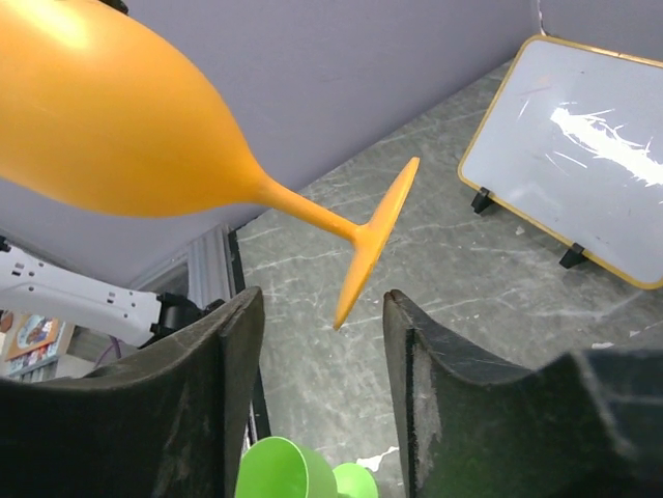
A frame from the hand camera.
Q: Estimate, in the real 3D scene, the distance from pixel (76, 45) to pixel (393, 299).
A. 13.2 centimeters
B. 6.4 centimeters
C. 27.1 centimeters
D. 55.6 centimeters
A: A
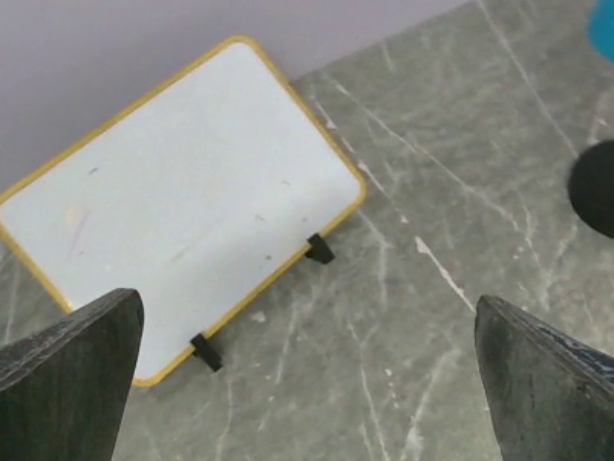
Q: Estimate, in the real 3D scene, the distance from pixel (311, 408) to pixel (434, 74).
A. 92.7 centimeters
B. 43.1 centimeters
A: B
